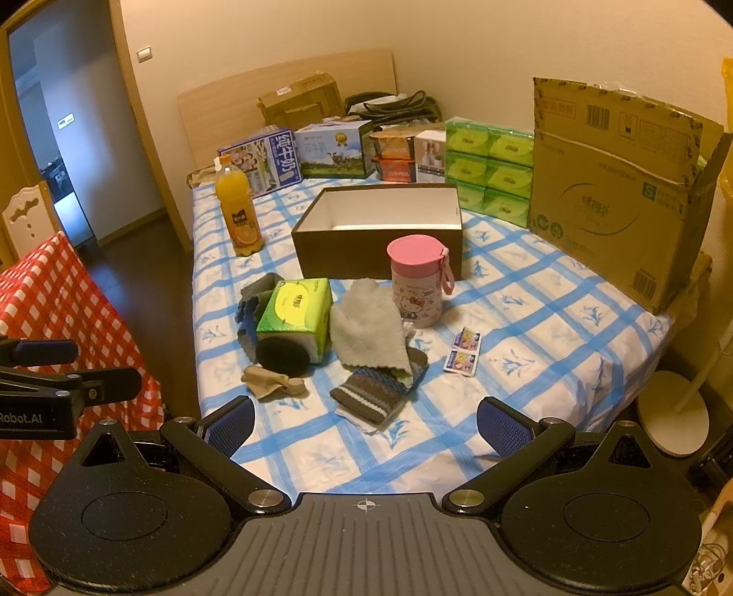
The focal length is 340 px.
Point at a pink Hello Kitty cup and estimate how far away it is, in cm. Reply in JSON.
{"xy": [421, 270], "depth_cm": 52.0}
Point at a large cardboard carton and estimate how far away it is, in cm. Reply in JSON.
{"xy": [627, 170], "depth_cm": 45.2}
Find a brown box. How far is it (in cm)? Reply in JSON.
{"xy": [342, 236], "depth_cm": 65.4}
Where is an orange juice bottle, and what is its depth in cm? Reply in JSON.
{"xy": [232, 187], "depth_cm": 76.2}
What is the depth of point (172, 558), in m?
0.039
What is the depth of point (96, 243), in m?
2.524
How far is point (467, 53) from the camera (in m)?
1.240
